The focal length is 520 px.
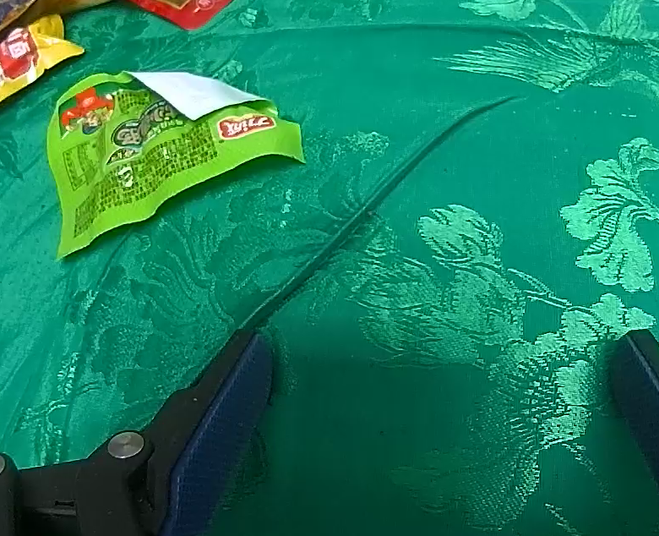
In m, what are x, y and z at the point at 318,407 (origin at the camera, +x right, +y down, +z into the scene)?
(-0.003, 0.032, 0.119)

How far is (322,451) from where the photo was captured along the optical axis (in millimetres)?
114

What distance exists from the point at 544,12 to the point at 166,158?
155 mm

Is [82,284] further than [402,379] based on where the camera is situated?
Yes

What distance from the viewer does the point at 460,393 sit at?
0.372 feet

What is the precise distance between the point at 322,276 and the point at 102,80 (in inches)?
4.65

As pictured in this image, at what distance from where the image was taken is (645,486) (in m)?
0.092

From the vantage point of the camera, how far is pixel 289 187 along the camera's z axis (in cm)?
15.4

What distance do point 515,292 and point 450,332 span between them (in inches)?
0.76

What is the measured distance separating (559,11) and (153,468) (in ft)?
0.684

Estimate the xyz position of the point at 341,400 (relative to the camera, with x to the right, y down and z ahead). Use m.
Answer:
(0.002, 0.031, 0.119)

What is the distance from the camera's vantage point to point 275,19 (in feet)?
0.678

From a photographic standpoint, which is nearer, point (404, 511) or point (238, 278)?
point (404, 511)

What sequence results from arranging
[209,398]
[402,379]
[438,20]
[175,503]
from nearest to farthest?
[175,503], [209,398], [402,379], [438,20]

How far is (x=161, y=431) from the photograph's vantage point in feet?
0.279

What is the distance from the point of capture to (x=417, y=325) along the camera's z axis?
0.124 metres

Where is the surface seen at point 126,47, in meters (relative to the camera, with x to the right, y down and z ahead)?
(-0.101, -0.099, 0.220)

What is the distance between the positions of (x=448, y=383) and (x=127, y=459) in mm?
71

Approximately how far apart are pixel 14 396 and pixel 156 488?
93 mm

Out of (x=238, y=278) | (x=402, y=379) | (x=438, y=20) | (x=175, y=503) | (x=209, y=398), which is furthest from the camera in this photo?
(x=438, y=20)

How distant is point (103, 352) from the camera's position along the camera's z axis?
0.450 feet

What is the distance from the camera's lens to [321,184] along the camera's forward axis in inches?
5.97

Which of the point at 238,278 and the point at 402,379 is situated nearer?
the point at 402,379
